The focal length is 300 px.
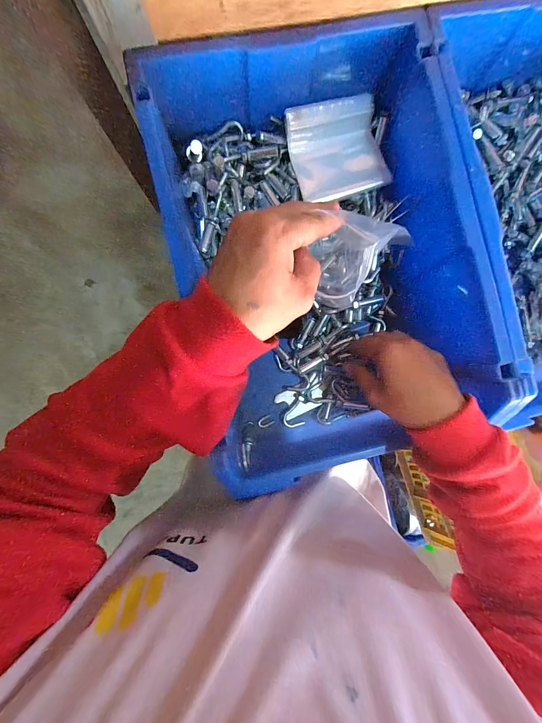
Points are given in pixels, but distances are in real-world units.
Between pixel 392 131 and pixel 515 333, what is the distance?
0.896 ft

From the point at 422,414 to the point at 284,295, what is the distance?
0.603ft

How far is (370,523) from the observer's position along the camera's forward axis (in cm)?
37.0

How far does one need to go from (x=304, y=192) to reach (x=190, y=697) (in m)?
0.440

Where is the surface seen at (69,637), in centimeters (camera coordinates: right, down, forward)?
(-12.4, 17.1, 19.4)

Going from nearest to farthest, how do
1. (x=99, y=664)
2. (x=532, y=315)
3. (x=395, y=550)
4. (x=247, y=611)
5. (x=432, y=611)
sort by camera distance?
(x=99, y=664)
(x=247, y=611)
(x=432, y=611)
(x=395, y=550)
(x=532, y=315)

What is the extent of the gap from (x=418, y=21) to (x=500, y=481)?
0.442 meters

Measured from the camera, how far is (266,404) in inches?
16.75

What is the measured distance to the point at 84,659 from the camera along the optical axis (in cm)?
17.4

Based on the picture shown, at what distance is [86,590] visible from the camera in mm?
227

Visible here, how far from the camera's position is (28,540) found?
22.3 centimetres

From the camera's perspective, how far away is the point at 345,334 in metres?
0.423

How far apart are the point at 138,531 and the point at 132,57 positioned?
447 millimetres

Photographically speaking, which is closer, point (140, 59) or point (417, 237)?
point (140, 59)

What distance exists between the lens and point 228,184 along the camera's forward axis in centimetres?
36.3

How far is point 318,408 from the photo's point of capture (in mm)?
421

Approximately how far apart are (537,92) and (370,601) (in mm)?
621

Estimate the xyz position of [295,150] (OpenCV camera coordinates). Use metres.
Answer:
(0.031, -0.254, 0.361)

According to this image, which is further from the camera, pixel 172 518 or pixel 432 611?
pixel 172 518

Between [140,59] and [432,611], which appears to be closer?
[432,611]

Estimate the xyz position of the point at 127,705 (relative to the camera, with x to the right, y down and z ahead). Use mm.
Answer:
(-70, 171, 155)

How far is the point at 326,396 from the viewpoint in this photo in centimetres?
42.2

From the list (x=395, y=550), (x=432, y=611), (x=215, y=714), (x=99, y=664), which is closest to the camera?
(x=215, y=714)
